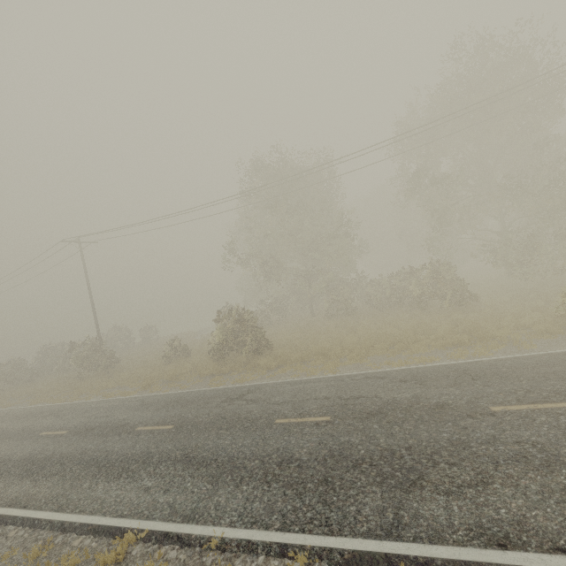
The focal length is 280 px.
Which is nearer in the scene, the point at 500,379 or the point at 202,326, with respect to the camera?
the point at 500,379

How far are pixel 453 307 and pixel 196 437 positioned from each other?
16.6 m

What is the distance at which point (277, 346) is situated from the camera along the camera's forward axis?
777 inches

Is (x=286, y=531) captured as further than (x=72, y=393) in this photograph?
No

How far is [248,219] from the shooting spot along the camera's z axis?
27.1 metres

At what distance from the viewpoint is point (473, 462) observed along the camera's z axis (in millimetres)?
5551

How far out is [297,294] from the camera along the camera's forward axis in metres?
29.1

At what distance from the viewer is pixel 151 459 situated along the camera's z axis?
845 centimetres

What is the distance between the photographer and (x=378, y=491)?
17.8ft

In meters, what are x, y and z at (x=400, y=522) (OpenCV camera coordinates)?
(1.97, 4.02, 4.75)

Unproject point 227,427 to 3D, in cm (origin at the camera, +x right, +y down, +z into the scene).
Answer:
(-181, 472, 924)

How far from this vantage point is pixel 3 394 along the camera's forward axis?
85.9 ft

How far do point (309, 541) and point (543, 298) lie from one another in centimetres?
1828

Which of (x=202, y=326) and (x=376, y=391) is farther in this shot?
(x=202, y=326)

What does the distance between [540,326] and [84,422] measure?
65.8 ft

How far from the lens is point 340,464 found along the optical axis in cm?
636

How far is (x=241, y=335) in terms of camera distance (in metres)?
18.3

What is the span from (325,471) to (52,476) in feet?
28.8

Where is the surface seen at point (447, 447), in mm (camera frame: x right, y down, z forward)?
(3519, 3538, 6070)

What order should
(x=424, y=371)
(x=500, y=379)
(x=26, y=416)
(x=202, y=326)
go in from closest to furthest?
(x=500, y=379) → (x=424, y=371) → (x=26, y=416) → (x=202, y=326)

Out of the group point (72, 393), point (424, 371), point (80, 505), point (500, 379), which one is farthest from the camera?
point (72, 393)
